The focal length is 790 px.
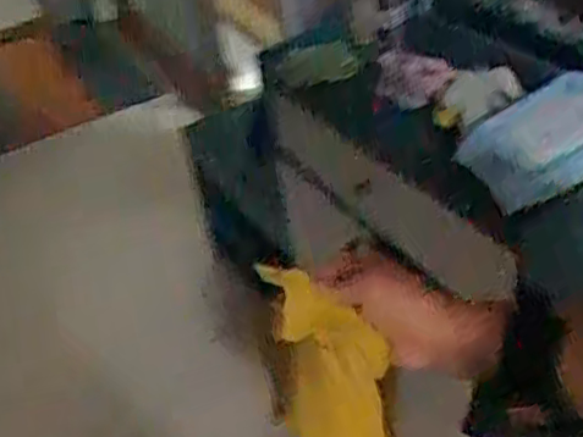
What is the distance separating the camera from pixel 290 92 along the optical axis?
127.8 cm

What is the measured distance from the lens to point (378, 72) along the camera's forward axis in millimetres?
1209

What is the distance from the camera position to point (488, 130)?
3.042ft

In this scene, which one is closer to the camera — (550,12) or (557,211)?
(557,211)

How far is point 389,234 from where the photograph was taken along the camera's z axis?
4.029 ft

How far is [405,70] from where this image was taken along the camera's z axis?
1190mm

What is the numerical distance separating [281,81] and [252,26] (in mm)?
126

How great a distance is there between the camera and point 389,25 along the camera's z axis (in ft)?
4.198

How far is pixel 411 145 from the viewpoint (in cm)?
122.4

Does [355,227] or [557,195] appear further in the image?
[355,227]

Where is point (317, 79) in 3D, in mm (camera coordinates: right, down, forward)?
(43, -231, 1309)

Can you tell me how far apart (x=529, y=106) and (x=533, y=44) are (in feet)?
0.817

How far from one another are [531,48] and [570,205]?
0.369 meters

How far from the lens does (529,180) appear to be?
882 millimetres

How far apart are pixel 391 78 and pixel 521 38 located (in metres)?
0.200

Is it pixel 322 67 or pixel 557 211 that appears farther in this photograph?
pixel 322 67

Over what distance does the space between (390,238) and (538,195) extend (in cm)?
37.3

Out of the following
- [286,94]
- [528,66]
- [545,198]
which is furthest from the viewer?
[286,94]

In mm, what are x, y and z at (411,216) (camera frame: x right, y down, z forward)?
(189, -3, 1242)

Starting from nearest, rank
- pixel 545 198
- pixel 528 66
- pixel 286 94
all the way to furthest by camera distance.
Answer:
pixel 545 198
pixel 528 66
pixel 286 94

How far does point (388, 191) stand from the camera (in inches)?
48.06

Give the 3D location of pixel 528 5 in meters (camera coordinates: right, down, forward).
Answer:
(0.363, -0.326, 1.204)

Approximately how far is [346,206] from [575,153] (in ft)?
1.326
